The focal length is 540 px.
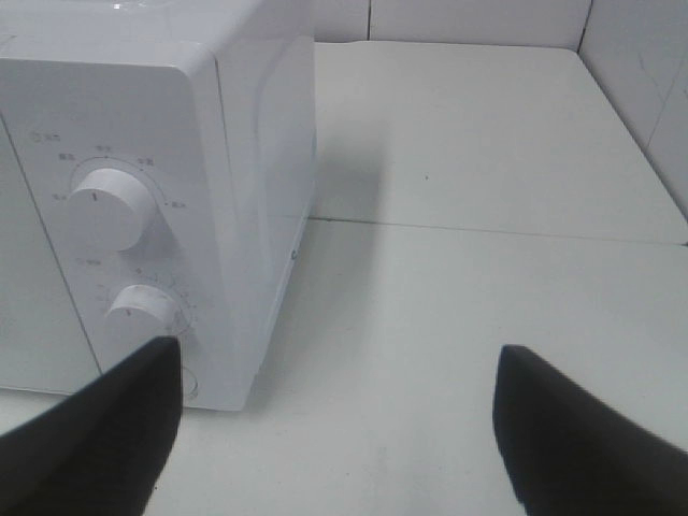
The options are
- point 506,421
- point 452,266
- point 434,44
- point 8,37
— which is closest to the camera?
point 506,421

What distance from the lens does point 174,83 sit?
22.7 cm

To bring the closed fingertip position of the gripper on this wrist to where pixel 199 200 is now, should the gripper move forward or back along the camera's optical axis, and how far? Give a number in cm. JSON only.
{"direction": "forward", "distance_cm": 13.9}

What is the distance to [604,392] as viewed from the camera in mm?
394

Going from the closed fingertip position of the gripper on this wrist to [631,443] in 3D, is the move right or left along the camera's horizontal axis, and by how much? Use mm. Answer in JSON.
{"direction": "right", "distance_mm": 43}

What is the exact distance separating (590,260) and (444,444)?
0.254 meters

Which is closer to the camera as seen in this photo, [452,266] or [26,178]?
[26,178]

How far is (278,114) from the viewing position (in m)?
0.378

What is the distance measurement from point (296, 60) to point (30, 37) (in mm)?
203

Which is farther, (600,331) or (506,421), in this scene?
(600,331)

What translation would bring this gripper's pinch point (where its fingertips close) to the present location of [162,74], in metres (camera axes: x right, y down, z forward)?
(-0.076, -0.099, 0.105)

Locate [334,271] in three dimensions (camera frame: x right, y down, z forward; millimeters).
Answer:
(-9, 30, 493)

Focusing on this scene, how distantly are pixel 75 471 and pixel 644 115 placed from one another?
740mm

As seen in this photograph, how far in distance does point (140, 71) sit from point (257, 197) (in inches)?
4.93

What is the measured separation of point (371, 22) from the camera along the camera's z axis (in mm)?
912

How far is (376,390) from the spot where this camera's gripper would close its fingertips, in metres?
0.282

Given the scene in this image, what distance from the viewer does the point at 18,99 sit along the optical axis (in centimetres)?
23.9

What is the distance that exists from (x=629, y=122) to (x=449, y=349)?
46.6cm

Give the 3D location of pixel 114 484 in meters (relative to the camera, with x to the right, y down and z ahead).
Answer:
(-0.036, 0.038, 0.084)

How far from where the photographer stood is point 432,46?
966 millimetres

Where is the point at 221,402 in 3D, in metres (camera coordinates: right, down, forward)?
(-0.080, 0.107, 0.352)

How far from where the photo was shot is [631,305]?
0.466 m

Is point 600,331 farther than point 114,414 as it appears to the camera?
Yes

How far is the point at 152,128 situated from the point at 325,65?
2.292 ft

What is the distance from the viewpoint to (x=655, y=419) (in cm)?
37.8

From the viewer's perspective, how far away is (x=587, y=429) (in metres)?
0.087

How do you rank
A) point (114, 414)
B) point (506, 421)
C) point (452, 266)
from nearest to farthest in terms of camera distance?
1. point (114, 414)
2. point (506, 421)
3. point (452, 266)
